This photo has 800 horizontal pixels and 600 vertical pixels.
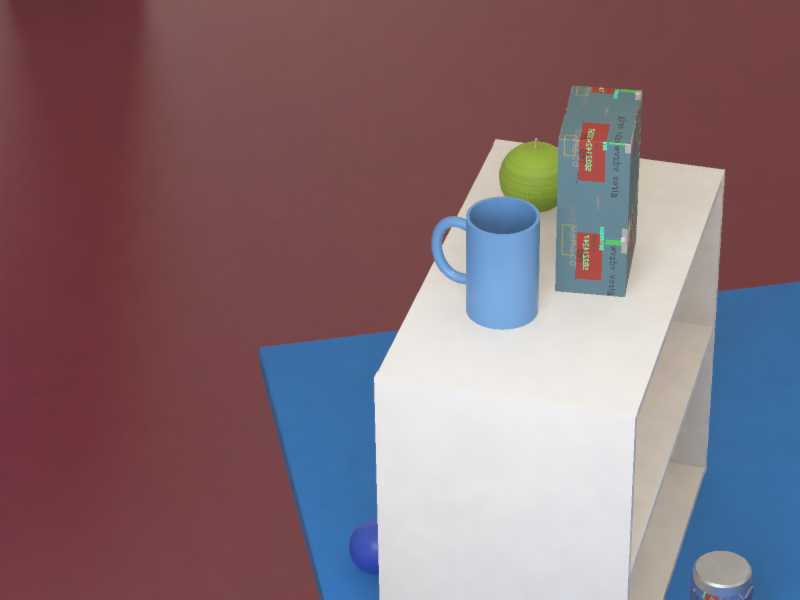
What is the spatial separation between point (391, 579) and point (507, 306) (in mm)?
285

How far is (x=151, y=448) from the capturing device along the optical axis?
4296mm

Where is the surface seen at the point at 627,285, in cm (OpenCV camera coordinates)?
(21.0, -1.3, 243.8)

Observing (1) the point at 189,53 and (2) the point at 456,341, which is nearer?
(2) the point at 456,341

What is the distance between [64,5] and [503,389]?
136.01 inches

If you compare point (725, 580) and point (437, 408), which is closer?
point (437, 408)

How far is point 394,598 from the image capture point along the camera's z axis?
2.458 meters

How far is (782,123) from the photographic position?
16.851 ft

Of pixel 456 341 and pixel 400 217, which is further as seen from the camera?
pixel 400 217

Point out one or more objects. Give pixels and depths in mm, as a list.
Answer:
- jar [721, 577]: 2518 mm

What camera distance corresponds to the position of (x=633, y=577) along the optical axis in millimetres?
2653

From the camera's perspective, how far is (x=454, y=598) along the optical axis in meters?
2.437

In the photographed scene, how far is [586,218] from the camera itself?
7.812 feet

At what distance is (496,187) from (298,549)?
62.63 inches

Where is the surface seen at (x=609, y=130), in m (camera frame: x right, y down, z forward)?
(0.187, -0.151, 2.351)

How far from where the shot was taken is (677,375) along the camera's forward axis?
2630 mm

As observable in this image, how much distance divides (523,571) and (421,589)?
0.106 meters

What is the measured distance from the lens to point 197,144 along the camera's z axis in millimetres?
5102
